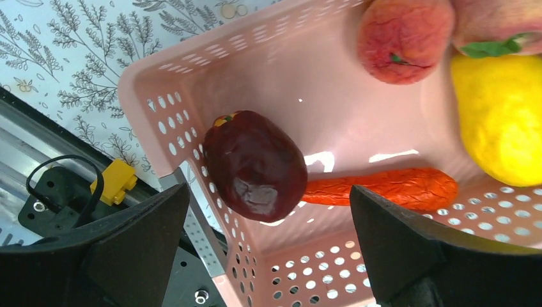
how far do I still have to push forward to be even with the pink basket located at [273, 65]
No need to be exact.
Answer: 12 cm.
What's the spacing between the jaw tips and the big yellow fruit? No need to be exact.
Answer: 18 cm.
